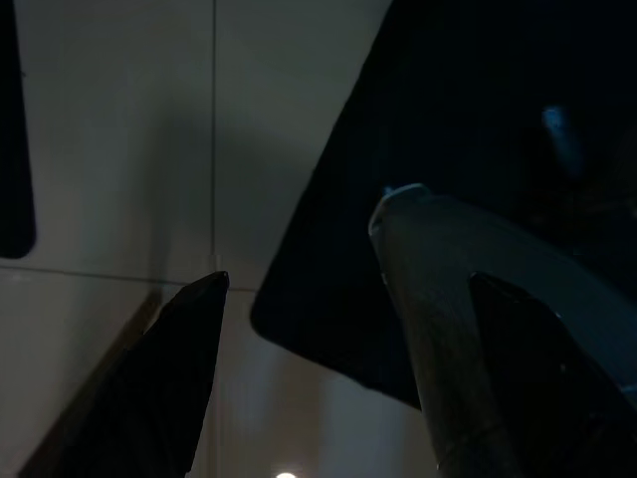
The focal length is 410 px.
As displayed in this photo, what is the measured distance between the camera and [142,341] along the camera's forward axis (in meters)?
0.079

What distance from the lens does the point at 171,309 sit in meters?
0.087

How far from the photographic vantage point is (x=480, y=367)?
0.111 m

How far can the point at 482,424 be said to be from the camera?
0.325ft

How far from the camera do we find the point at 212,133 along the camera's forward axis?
59.3 cm

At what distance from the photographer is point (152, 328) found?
83 millimetres

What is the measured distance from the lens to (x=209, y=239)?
0.625m

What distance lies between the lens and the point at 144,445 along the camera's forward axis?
2.68 inches
